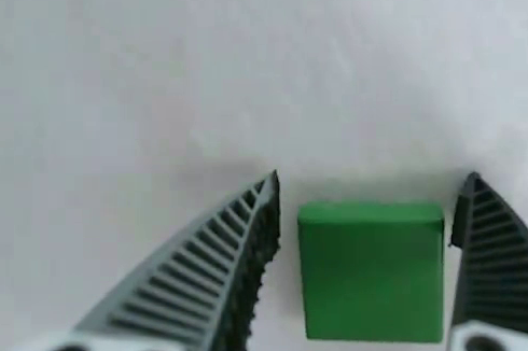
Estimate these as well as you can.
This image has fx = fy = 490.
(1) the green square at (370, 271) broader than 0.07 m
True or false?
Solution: False.
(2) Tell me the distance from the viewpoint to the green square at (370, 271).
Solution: 119 mm.
